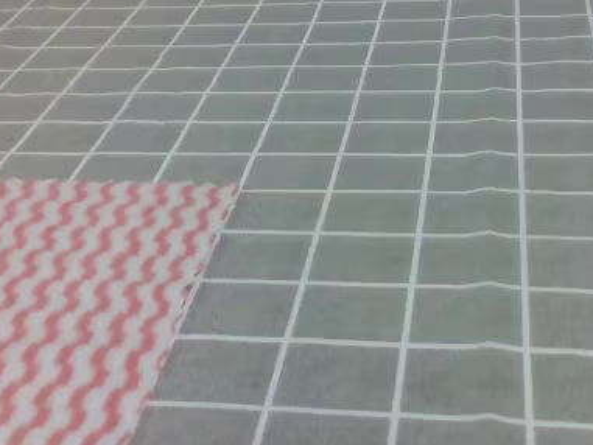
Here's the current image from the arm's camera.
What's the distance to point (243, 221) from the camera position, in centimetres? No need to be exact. Somewhere near 46 cm.
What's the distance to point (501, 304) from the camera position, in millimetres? That's 380 mm.
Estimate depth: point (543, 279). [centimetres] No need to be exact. Approximately 39 cm.
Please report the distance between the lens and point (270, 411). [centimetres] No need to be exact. Depth: 35 cm.
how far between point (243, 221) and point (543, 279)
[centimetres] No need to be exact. approx 15 cm
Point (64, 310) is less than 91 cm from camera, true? yes
